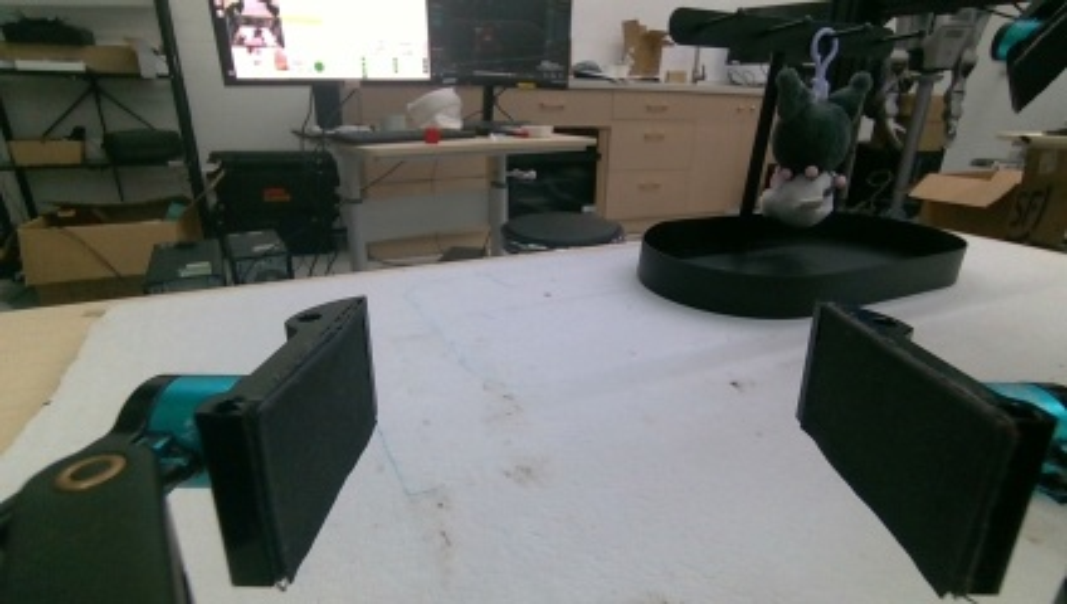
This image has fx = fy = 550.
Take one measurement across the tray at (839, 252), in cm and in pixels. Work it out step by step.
Real span ≈ 25.1 cm
Edge pixels: (640, 265), (960, 265)
Span in pixels = 960 - 640 = 320 px
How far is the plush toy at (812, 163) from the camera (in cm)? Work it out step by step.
Real span ≈ 10.1 cm
Edge pixels: (805, 224), (820, 99)
Span in pixels = √((820 - 805)² + (224 - 99)²) = 126 px
Depth = focal length × real span / span in pixels = 550 × 10.1 / 126 = 44.1 cm
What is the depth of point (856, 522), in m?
0.189
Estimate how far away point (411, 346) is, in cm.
31.2
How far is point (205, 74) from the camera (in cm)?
250.5
